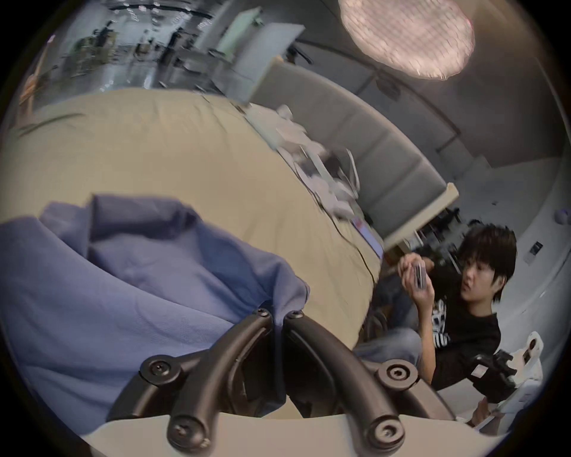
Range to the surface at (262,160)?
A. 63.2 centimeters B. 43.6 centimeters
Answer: B. 43.6 centimeters
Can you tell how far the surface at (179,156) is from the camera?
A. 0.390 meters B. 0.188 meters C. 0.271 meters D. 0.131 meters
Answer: C. 0.271 meters
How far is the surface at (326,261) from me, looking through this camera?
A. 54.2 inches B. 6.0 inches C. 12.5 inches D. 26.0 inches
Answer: C. 12.5 inches
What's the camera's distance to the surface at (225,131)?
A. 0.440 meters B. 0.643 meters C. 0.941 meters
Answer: A. 0.440 meters
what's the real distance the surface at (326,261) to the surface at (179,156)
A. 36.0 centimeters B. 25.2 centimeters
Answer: A. 36.0 centimeters
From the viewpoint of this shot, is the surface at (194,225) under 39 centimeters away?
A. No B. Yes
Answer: B. Yes
